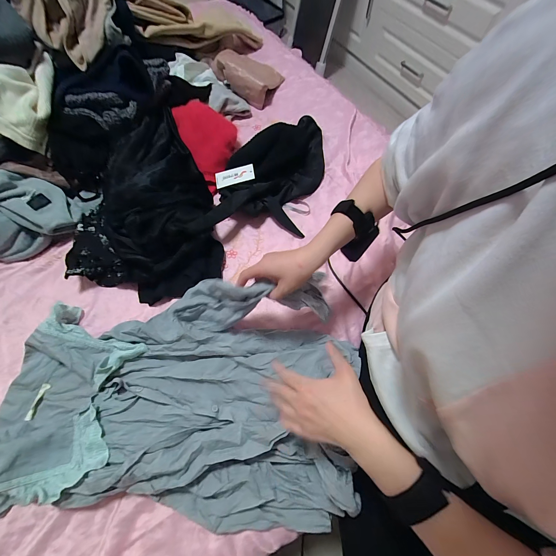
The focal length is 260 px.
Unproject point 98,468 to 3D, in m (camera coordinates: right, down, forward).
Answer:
(-0.295, 0.313, 0.428)

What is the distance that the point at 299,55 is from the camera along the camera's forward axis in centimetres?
108.4

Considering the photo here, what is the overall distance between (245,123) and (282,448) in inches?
34.10

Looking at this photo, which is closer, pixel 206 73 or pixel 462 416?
pixel 462 416

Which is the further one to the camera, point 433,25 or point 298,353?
point 433,25

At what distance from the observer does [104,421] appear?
0.469m

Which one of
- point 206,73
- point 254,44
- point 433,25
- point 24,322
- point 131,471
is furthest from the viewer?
point 433,25

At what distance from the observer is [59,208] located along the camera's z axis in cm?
60.8

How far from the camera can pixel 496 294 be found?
0.607ft

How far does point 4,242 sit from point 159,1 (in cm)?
81.0

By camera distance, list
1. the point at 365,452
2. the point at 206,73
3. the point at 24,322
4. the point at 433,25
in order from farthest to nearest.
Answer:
the point at 433,25
the point at 206,73
the point at 24,322
the point at 365,452

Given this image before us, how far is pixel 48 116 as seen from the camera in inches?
24.13

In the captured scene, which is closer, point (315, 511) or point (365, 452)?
point (365, 452)

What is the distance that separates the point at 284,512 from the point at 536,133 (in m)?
0.546

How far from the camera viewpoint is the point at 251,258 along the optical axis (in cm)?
61.4

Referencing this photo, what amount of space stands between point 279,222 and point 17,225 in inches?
23.70

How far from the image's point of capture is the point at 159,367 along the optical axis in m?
0.500

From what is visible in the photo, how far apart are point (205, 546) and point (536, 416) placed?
1.611ft

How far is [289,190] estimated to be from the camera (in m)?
0.664

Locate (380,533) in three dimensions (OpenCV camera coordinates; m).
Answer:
(0.182, 0.455, 0.464)

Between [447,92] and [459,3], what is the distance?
1394 millimetres

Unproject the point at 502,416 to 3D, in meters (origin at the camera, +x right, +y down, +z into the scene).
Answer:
(0.178, 0.109, 0.206)

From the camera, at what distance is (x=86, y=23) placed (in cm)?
62.2
